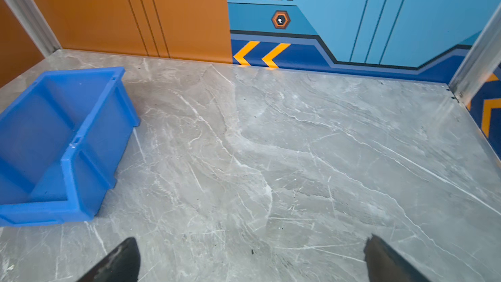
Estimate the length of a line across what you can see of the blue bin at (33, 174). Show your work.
Actual size: about 25.8 cm
Edge pixels: (39, 76), (48, 224)
Size in the image = sqrt((48 - 39)^2 + (224 - 76)^2) = 148 px
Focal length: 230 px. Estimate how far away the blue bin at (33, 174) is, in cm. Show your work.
Distance from the camera = focal length * actual size / size in the image = 230 * 25.8 / 148 = 40.1 cm
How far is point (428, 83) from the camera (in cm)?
58.8
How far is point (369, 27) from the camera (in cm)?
54.1
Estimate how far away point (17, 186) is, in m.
0.366
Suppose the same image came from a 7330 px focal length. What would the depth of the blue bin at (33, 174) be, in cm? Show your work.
Distance from the camera = focal length * actual size / size in the image = 7330 * 25.8 / 148 = 1277.8 cm
